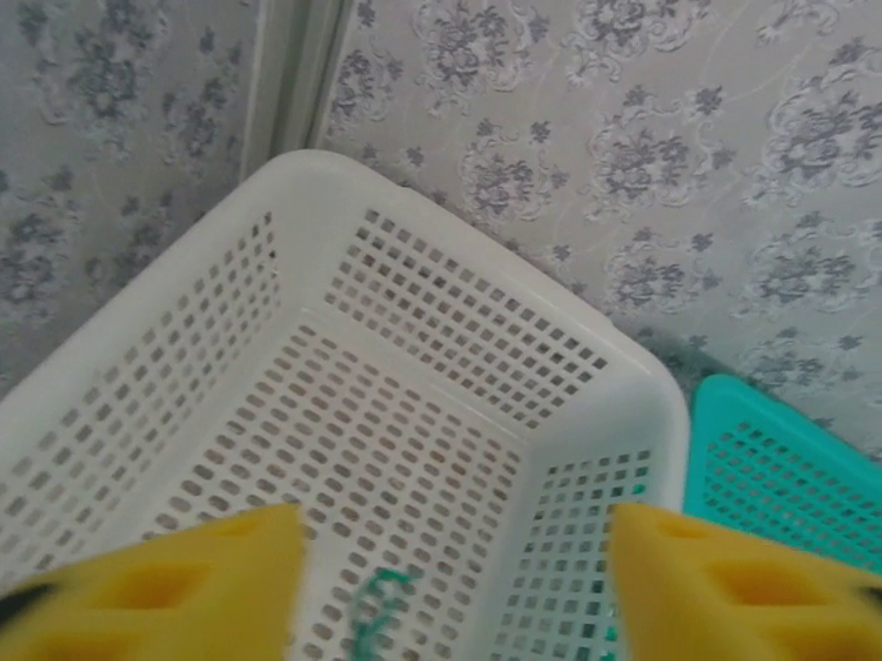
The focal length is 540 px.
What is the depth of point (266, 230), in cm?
27.4
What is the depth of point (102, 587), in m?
0.065
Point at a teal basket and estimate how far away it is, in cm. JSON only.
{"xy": [769, 475], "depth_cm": 36.0}
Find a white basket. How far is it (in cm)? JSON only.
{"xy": [335, 350], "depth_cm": 34.7}
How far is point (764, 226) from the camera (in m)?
0.298
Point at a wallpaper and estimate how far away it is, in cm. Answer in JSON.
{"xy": [675, 154], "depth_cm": 28.7}
